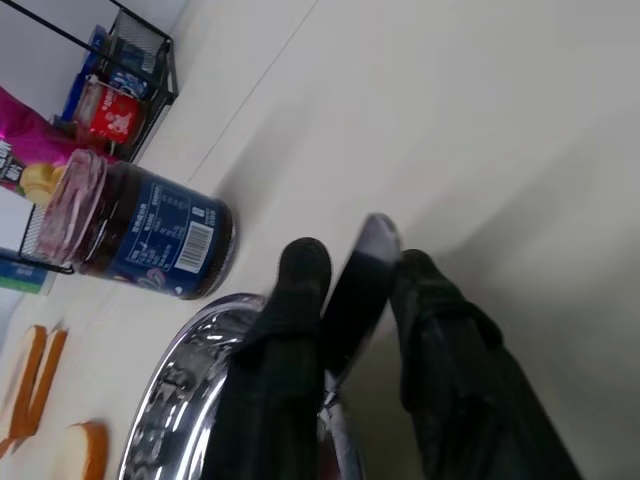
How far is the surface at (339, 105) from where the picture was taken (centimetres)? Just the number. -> 17.8
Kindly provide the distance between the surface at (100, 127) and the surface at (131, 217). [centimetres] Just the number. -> 36.7
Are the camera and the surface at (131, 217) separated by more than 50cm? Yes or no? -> no
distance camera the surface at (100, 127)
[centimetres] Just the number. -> 48.3
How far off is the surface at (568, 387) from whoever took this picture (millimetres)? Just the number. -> 80
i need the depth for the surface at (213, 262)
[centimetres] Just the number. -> 21.1
